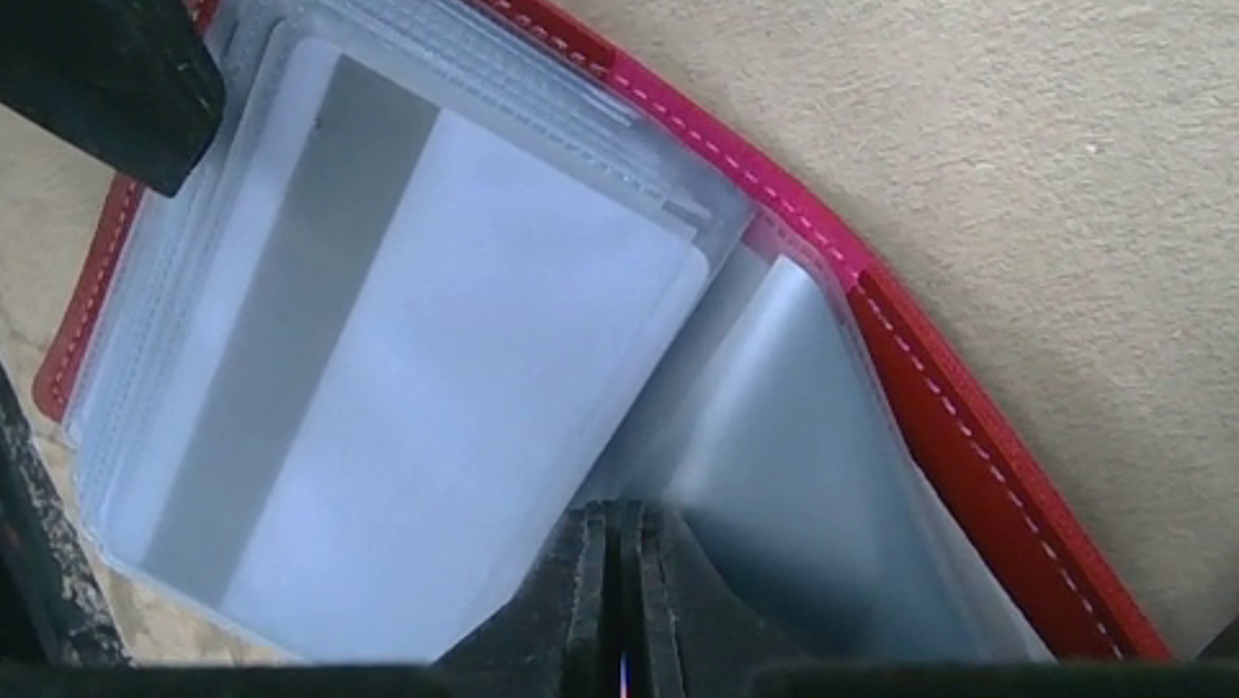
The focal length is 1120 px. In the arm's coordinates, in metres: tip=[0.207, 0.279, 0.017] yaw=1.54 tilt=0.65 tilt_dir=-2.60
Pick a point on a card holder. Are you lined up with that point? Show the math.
Card holder: at (449, 325)
Going straight down, the gripper lands at: (652, 531)
Offset right in the image ≈ -0.019 m
Offset up in the image ≈ 0.031 m
Image right, in the arm's axes = (cos(yaw), sin(yaw)) = (cos(1.54), sin(1.54)) = (0.031, 1.000)
Image up, in the arm's axes = (-sin(yaw), cos(yaw)) = (-1.000, 0.031)
Move = offset right × image right + offset up × image up = -0.019 × (0.031, 1.000) + 0.031 × (-1.000, 0.031) = (-0.032, -0.018) m
Goal = tip + move = (0.207, 0.279) + (-0.032, -0.018) = (0.175, 0.261) m
Length of the move = √((-0.032)² + (-0.018)²) = 0.037 m
Lined up (within 0.02 m)? 0.037 ≥ 0.02, so no
